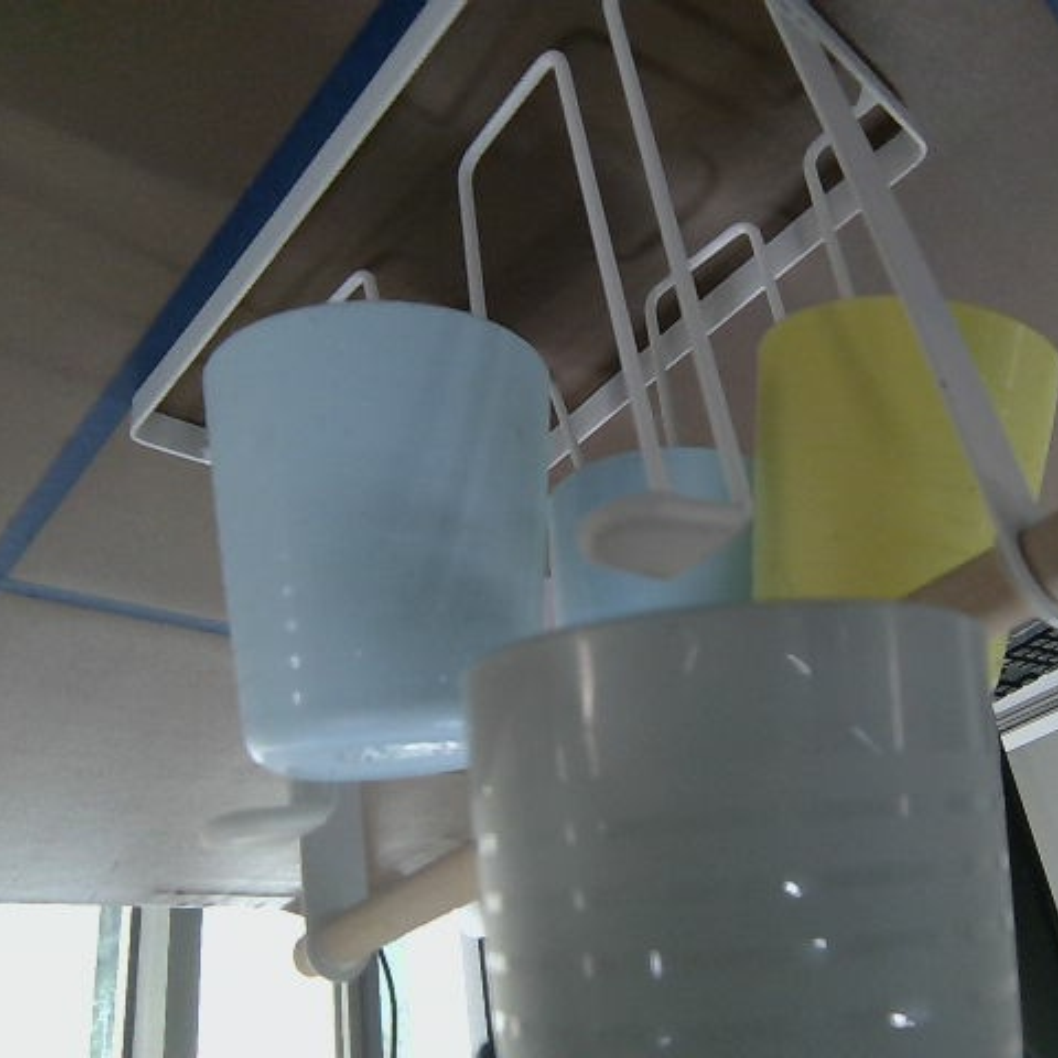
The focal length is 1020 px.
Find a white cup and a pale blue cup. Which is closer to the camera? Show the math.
White cup: at (737, 805), depth: about 10.7 cm
Pale blue cup: at (380, 428), depth: about 19.2 cm
Compare the depths: 10.7 < 19.2
Closer to the camera: white cup
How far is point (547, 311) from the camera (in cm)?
33.1
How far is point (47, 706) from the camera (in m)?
0.481
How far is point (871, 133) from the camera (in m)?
0.295
